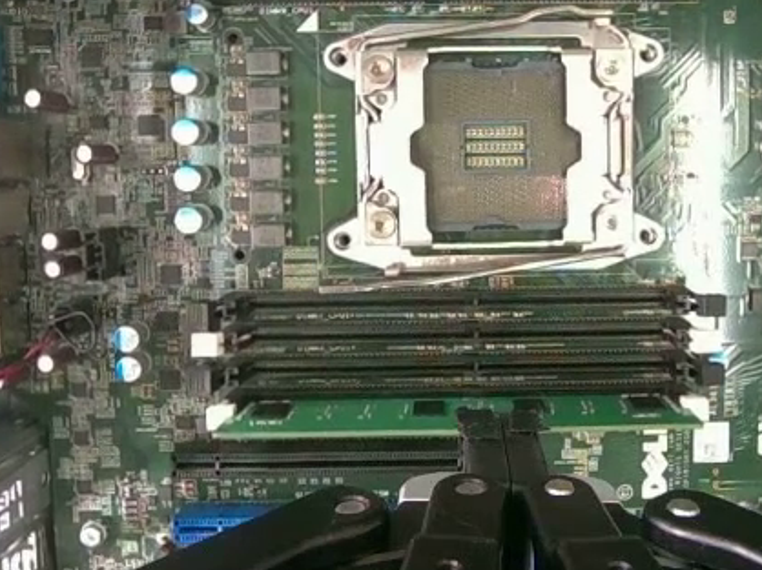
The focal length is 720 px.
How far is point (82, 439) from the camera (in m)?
0.229
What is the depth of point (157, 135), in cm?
22.2
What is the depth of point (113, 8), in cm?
22.0
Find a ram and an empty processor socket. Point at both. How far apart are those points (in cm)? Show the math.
Ram: at (345, 410), depth ≈ 21.5 cm
Empty processor socket: at (496, 142), depth ≈ 22.1 cm
Offset in the image plane ≈ 9.3 cm
Depth offset = 22.1 - 21.5 = 0.6 cm
Total distance = √(offset in the image plane² + depth offset²) = √(9.3² + 0.6²) = 9.3 cm
